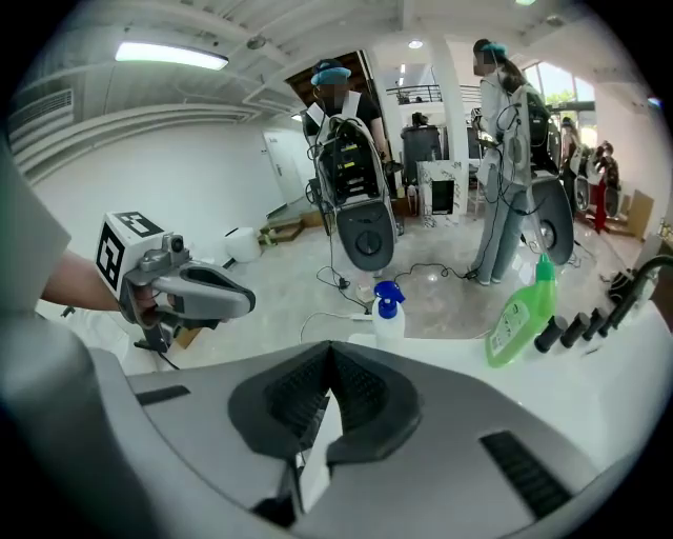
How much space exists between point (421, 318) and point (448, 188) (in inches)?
65.93

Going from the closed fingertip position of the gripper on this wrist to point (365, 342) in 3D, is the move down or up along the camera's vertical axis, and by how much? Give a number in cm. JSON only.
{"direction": "down", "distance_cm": 14.8}

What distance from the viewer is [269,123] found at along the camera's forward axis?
338.3 cm

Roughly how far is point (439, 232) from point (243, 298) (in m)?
2.268

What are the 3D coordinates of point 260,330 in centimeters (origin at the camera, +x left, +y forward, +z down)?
(65.4, 126.2, 55.6)

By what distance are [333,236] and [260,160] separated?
2877mm

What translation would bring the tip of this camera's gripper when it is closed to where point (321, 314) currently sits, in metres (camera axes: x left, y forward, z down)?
(0.107, 1.159, 0.338)

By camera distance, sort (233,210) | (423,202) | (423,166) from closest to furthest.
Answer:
(423,166)
(423,202)
(233,210)

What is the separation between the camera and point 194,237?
1.975 metres

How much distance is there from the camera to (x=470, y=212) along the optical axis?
6.788 ft

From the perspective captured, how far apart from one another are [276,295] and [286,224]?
1869 mm

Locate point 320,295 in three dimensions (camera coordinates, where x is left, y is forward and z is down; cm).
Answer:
(13.8, 145.3, 26.8)

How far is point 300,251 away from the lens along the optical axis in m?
2.335

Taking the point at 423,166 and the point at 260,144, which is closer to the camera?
the point at 423,166

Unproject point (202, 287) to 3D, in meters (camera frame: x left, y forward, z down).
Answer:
(0.131, 0.129, 0.021)

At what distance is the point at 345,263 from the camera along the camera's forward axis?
5.777 ft

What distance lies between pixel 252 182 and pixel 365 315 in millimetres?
3599

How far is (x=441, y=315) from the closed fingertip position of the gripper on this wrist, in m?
1.173

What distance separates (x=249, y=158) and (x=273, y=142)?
1.247 metres

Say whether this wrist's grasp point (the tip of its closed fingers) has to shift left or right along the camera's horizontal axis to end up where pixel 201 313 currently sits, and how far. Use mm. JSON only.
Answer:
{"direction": "left", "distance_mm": 129}

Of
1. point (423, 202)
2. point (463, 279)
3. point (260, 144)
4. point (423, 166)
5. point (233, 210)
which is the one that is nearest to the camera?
point (463, 279)

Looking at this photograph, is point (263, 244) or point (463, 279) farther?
point (263, 244)

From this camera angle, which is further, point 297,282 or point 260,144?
point 260,144

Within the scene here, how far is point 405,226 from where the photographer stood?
2.158m

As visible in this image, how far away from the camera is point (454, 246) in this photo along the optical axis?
1.510m

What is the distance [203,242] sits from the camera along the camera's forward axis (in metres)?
2.127

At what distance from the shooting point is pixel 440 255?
1470 millimetres
